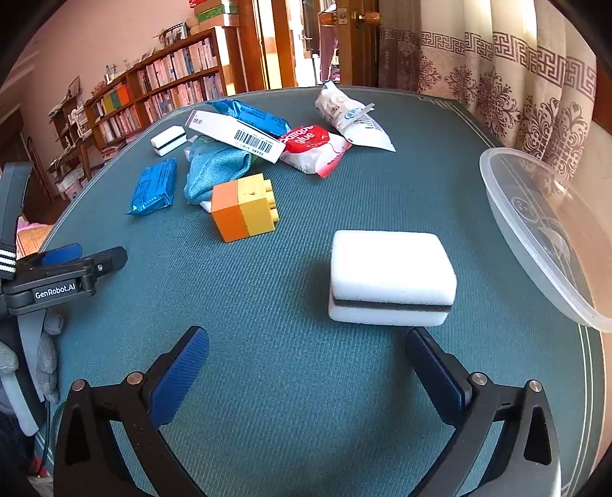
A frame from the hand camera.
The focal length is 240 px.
1. To get the red-white packet near (313, 150) sharp after focusing on the white sponge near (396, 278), would the focus have to move closer in?
No.
2. To check whether a tray fits between them, you run a ruler from the white sponge toward the orange-and-yellow toy block near (249, 197). Which way in the picture does it point, right or left?
Left.
3. For someone standing across from the camera and looking straight back at it, is the orange-and-yellow toy block near (249, 197) to the right or left of the white sponge?
Right.
4. If detections are sorted by top-left-origin y in ascending order, which comes first, the red-white packet near (313, 150) or the white sponge?
The red-white packet.
5. If the camera moved only as far as the red-white packet near (313, 150) is away, would it still fall short of the white sponge?
No.
